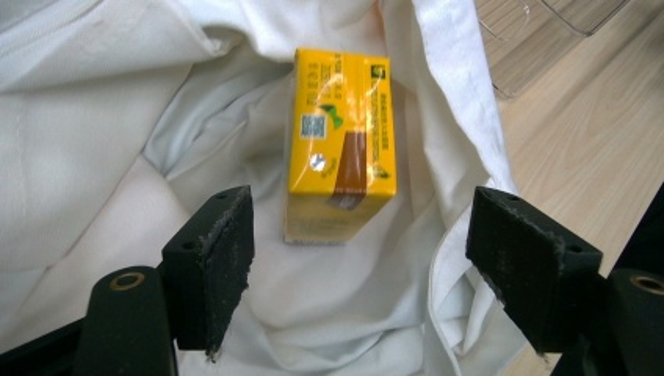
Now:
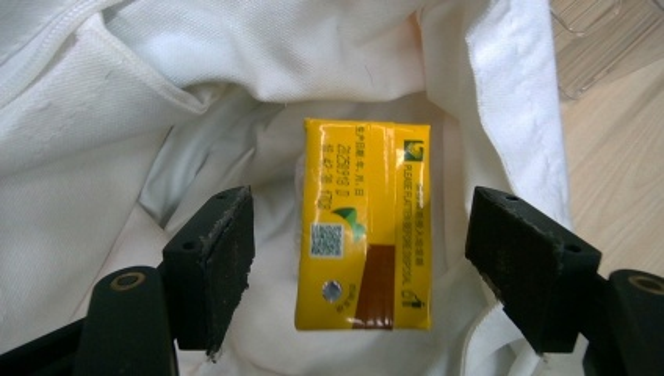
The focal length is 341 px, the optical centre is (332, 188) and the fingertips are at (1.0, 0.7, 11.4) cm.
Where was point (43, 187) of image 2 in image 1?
[72, 111]
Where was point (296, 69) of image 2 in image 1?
[287, 33]
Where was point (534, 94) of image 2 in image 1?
[468, 54]
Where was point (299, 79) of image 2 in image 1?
[290, 41]
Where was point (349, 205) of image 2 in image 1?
[330, 103]
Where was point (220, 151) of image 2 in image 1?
[214, 125]
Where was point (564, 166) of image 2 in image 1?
[498, 115]
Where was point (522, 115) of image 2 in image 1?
[460, 67]
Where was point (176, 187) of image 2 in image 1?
[175, 150]
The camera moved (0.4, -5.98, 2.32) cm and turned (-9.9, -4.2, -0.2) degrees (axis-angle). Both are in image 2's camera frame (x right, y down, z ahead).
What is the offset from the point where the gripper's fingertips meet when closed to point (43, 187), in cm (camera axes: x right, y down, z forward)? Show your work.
Match in image 1: (72, 111)
Lens distortion: small
With the camera's turn undone = (72, 111) rotated by (9.9, 4.2, 0.2) degrees = (97, 51)
Shift in y = 51 − 187 = -136 px
Pixels from centre = 51 − 188 = -137 px
Depth = (focal length × move down − pixels from centre × move ahead) ÷ shift = (341 × (-5.98) − (-137) × 2.32) ÷ (-136) = (-2039.18 − (-317.84)) ÷ (-136) = -1721.34 ÷ (-136) = 12.7 cm
Right of the camera = (x − centre x) × depth ÷ focal length = (43 − 332) × 12.7 ÷ 341 = -10.8 cm
Down from the camera = (y − centre y) × depth ÷ focal length = (187 − 188) × 12.7 ÷ 341 = 0.0 cm
From the fingertips = (right, down, depth) − fingertips = (-10.8, 0.0, 12.7) − (1.0, 0.7, 11.4) = (-11.8, -0.7, 1.3) cm
Is that point where the fingertips would close? no
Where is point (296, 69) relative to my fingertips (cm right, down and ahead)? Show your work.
Match in image 1: (287, 33)
Lens distortion: small
With the camera's turn undone = (287, 33) rotated by (9.9, 4.2, 0.2) degrees = (310, -44)
Shift in y = -44 − 69 = -113 px
Pixels from centre = -44 − 188 = -232 px
Depth = (focal length × move down − pixels from centre × move ahead) ÷ shift = (341 × (-5.98) − (-232) × 2.32) ÷ (-113) = (-2039.18 − (-538.24)) ÷ (-113) = -1500.94 ÷ (-113) = 13.3 cm
Right of the camera = (x − centre x) × depth ÷ focal length = (296 − 332) × 13.3 ÷ 341 = -1.4 cm
Down from the camera = (y − centre y) × depth ÷ focal length = (69 − 188) × 13.3 ÷ 341 = -4.6 cm
From the fingertips = (right, down, depth) − fingertips = (-1.4, -4.6, 13.3) − (1.0, 0.7, 11.4) = (-2.4, -5.3, 1.9) cm
Is that point where the fingertips would close? no
